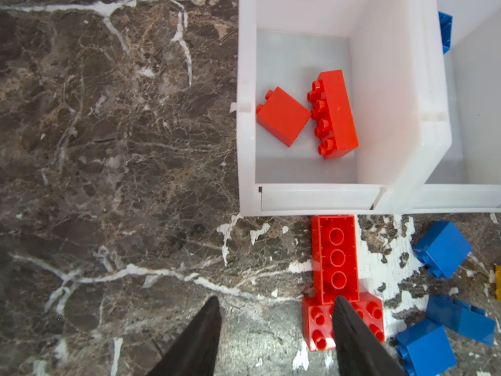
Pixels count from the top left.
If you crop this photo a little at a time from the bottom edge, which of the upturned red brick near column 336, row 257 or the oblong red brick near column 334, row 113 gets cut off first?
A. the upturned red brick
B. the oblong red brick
A
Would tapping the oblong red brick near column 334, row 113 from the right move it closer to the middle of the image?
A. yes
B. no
A
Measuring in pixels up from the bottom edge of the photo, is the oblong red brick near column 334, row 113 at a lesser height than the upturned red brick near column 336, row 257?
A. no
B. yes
A
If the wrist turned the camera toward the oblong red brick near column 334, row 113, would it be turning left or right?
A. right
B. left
A
